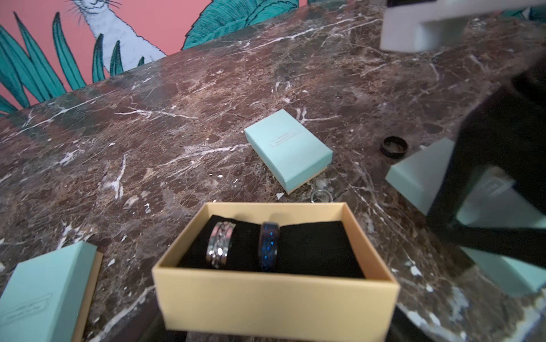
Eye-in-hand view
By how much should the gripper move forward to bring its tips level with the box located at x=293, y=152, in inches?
4.1 in

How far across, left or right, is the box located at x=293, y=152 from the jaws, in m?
Right by 0.023 m

